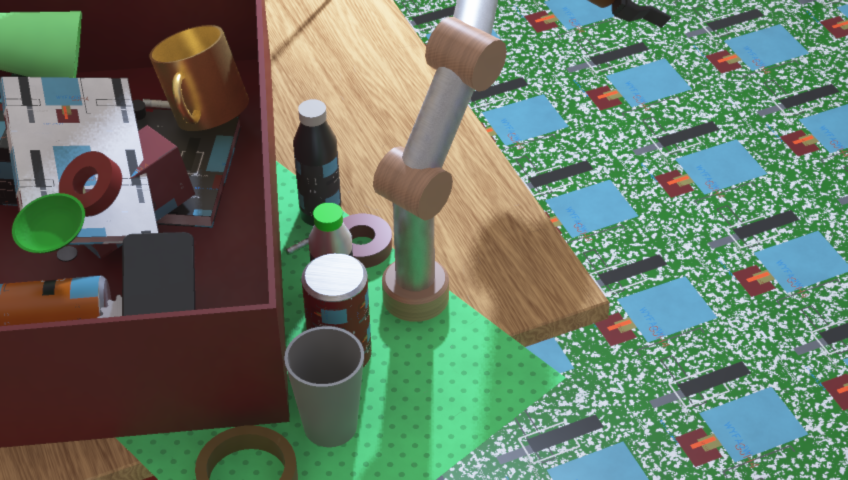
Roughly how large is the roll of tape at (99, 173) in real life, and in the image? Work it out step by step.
Physical size ≈ 5.3 cm
Edges: (77, 198), (111, 160)
Size in the image = √((111 − 77)² + (198 − 160)²) = 51 px
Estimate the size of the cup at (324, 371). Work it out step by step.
Physical size ≈ 12.2 cm
Edges: (324, 326), (324, 446)
Size in the image = 446 − 326 = 120 px
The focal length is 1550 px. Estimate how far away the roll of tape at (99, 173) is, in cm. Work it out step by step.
Distance from the camera = focal length × physical size ÷ size in the image = 1550 × 5.3 ÷ 51 = 161.1 cm
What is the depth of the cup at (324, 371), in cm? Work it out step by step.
Distance from the camera = focal length × physical size ÷ size in the image = 1550 × 12.2 ÷ 120 = 157.6 cm
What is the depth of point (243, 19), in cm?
194.6
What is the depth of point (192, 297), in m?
1.599
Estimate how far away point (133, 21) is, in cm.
193.1
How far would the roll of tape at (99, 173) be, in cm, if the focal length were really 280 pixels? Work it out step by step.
Distance from the camera = focal length × physical size ÷ size in the image = 280 × 5.3 ÷ 51 = 29.1 cm
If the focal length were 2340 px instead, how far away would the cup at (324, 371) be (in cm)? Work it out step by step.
Distance from the camera = focal length × physical size ÷ size in the image = 2340 × 12.2 ÷ 120 = 237.9 cm
